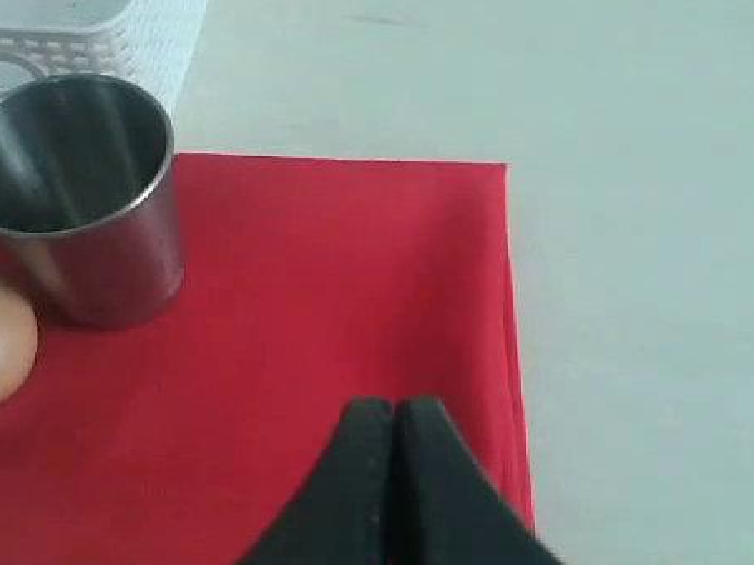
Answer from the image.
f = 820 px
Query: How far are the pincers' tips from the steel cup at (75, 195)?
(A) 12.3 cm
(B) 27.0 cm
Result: (B)
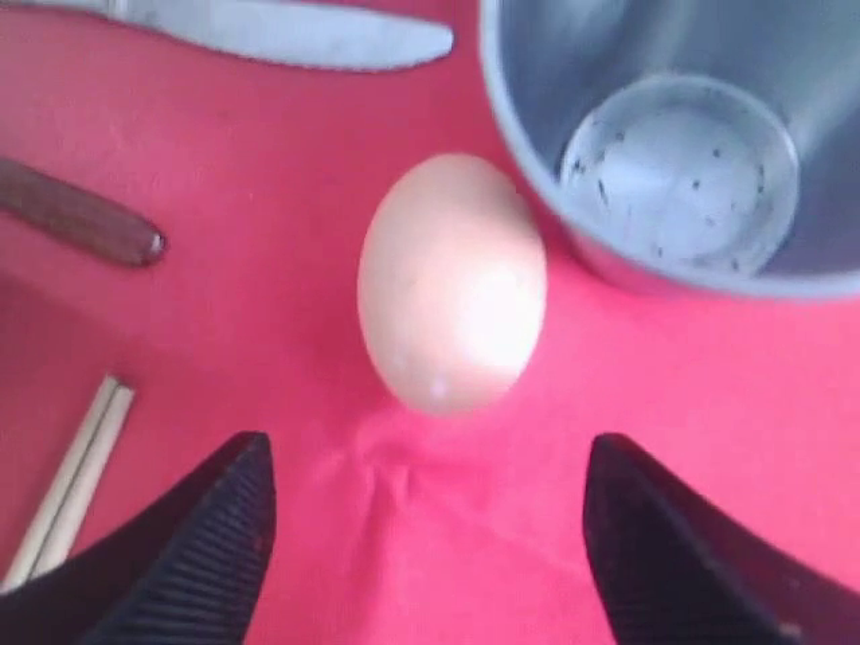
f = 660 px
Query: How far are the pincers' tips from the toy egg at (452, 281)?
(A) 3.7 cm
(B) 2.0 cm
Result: (A)
